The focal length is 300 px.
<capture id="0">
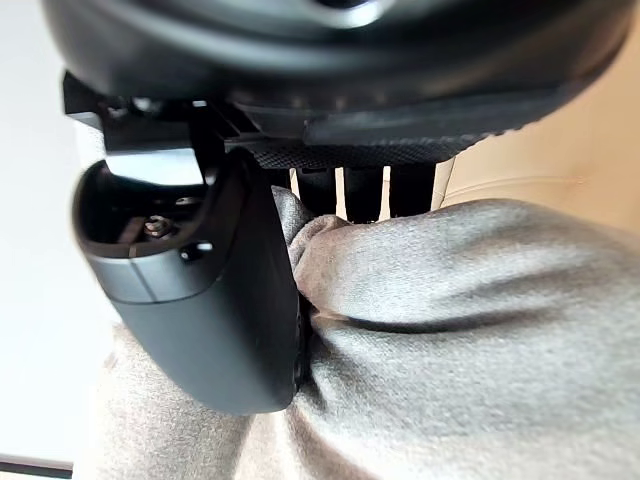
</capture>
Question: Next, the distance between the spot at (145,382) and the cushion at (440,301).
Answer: The distance of the spot at (145,382) from the cushion at (440,301) is about 9.0 cm.

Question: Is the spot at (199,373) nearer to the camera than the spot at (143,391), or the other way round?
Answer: Of the two, the spot at (143,391) and the spot at (199,373), the one nearest the camera is the spot at (199,373).

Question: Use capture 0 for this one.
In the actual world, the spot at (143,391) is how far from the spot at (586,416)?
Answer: In the real scene, the spot at (143,391) and the spot at (586,416) are separated by 11.3 cm, point to point.

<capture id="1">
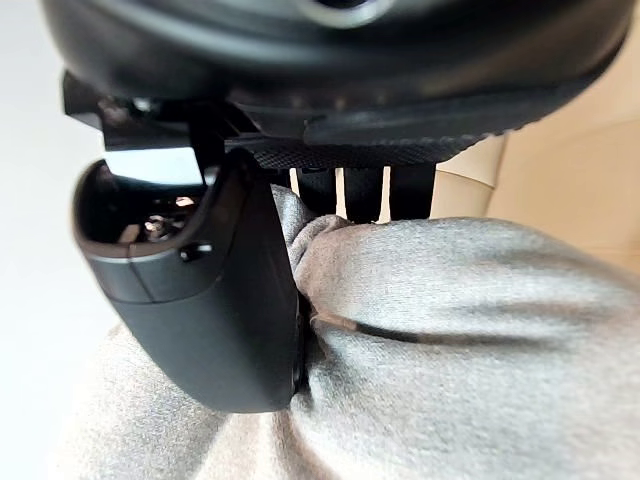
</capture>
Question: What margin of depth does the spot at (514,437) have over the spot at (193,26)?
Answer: Along the optical axis, the spot at (514,437) is offset behind the spot at (193,26) by 2.5 cm.

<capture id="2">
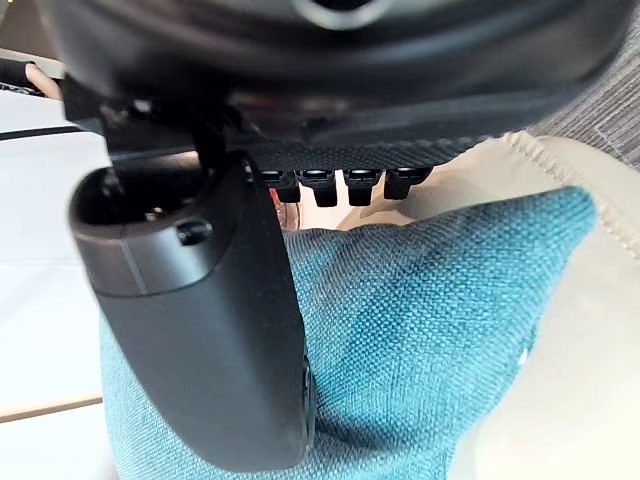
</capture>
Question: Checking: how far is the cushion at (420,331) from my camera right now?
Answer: From where the picture was taken, the cushion at (420,331) is about 9.4 cm away.

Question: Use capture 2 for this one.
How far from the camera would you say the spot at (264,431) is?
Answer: The spot at (264,431) lies at roughly 7.1 cm from the camera.

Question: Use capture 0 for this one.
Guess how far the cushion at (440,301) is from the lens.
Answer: Measured from the camera, the cushion at (440,301) is 7.7 cm away.

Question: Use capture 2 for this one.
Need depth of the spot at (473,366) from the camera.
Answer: The range from the camera to the spot at (473,366) is 9.3 cm.

